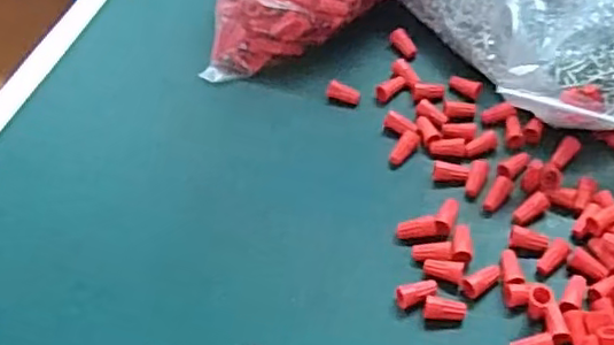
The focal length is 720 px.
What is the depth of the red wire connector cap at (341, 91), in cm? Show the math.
Edges: (326, 87), (359, 102)
Real size ≈ 2.4 cm
Size in the image = √((359 - 326)² + (102 - 87)²) = 36 px
Depth = focal length × real size / size in the image = 720 × 2.4 / 36 = 48.0 cm
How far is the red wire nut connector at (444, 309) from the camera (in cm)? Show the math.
Edges: (422, 308), (467, 310)
Real size ≈ 2.3 cm
Size in the image = √((467 - 422)² + (310 - 308)²) = 45 px
Depth = focal length × real size / size in the image = 720 × 2.3 / 45 = 36.8 cm
